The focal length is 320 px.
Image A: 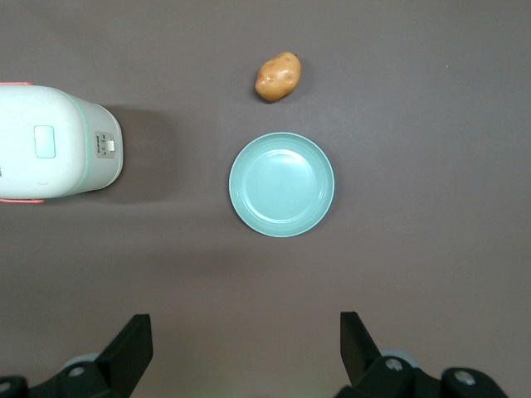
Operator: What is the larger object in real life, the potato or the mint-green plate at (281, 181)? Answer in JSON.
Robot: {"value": "mint-green plate"}
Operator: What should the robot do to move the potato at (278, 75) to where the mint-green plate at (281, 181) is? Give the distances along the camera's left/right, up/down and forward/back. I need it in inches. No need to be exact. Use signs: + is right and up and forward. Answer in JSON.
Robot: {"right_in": 0, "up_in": -7, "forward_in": 3}
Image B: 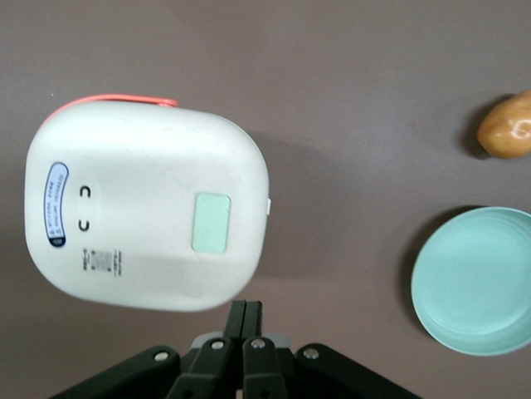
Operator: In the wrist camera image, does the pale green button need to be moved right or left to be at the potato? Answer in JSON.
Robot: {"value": "right"}
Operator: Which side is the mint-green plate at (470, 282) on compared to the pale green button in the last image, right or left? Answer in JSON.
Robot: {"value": "right"}
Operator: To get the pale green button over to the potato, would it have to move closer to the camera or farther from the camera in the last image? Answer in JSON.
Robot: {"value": "farther"}
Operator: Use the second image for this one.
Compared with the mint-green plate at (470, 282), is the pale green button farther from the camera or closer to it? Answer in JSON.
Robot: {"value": "closer"}
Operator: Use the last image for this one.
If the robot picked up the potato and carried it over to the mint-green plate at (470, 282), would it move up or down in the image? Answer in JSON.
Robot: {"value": "down"}
